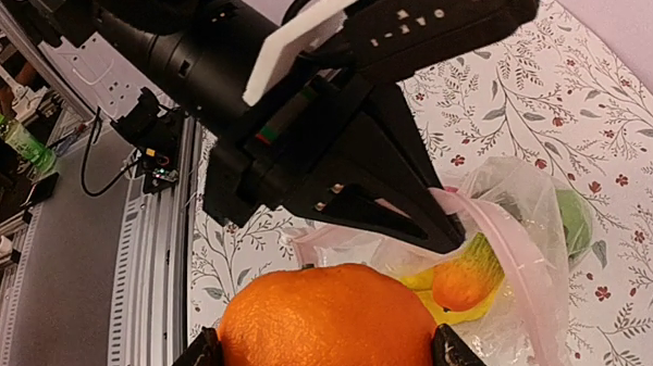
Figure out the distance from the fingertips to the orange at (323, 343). roughly 2.2 cm
